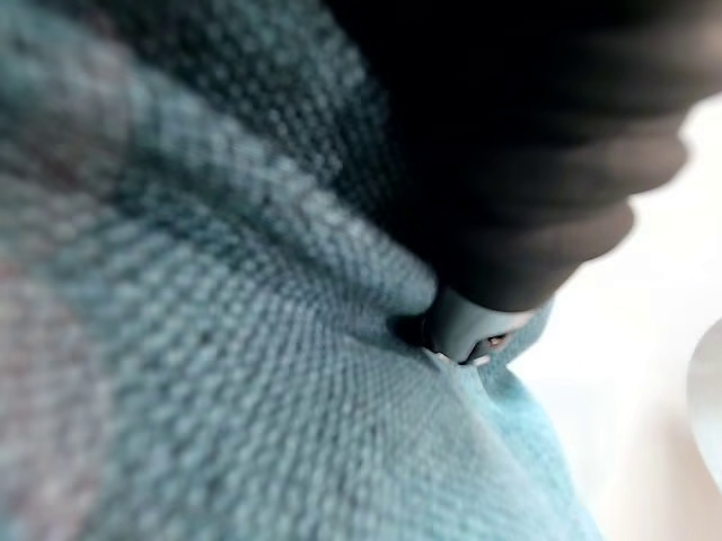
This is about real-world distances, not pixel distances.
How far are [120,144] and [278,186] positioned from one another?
0.083ft

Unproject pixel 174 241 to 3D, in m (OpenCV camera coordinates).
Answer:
(-0.037, -0.007, 0.065)

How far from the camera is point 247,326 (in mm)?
68

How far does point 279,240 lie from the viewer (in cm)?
6.8

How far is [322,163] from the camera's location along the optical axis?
65mm

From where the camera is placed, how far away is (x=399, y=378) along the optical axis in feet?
0.263

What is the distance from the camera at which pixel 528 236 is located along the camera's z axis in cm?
6.5

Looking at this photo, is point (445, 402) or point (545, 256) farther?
point (445, 402)

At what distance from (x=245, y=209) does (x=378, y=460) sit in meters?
0.055

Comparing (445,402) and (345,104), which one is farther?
(445,402)

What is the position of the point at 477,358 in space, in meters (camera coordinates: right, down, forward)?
(0.028, 0.021, 0.090)

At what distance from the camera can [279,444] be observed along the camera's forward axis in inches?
2.43

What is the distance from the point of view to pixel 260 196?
6.2 centimetres

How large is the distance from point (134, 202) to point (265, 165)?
24 millimetres

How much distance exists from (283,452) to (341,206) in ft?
0.152

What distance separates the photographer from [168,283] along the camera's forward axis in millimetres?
64

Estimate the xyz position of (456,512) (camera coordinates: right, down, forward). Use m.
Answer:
(0.018, 0.051, 0.076)

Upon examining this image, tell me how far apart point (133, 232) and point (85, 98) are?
2.1 centimetres

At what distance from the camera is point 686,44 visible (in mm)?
44
